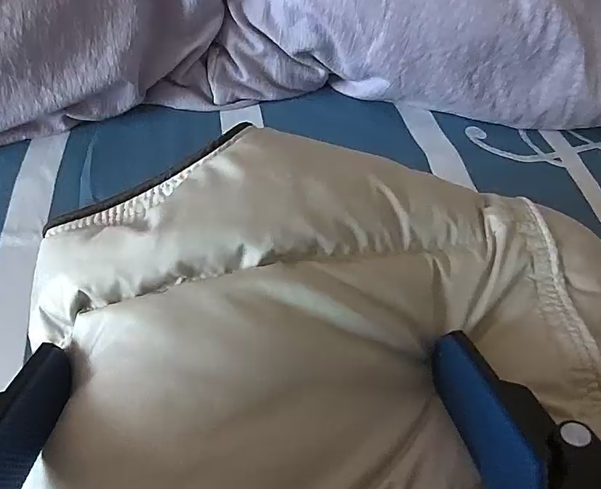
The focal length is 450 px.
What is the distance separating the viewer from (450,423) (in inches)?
4.29

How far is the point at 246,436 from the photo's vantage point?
3.72 inches

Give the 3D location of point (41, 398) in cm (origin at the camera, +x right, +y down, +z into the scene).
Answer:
(-5.9, 3.7, 8.8)

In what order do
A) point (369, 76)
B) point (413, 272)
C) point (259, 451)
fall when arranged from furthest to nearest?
point (369, 76), point (413, 272), point (259, 451)

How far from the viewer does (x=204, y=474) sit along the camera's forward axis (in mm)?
90

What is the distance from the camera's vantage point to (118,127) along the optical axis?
0.889 ft

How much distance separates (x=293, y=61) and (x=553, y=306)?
221 millimetres

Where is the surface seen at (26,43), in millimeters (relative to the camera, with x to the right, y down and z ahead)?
(-154, -114, 203)

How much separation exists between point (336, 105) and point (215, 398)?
9.71 inches

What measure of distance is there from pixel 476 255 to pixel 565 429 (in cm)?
6.3

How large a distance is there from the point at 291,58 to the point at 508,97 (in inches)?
5.84

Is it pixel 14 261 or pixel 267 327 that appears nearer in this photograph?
pixel 267 327

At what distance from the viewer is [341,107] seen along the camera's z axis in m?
0.300

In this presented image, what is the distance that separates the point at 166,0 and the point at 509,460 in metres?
0.278

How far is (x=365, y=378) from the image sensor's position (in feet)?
0.355

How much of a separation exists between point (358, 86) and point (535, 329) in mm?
212

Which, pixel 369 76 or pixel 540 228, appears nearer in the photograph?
pixel 540 228

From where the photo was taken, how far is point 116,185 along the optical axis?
0.246 m

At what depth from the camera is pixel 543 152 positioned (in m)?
0.296

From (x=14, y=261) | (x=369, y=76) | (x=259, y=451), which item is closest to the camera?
(x=259, y=451)

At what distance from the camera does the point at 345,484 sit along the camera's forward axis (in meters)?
0.098

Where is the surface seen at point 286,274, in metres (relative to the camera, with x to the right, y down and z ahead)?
(-0.003, 0.007, 0.107)

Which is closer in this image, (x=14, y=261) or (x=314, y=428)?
(x=314, y=428)
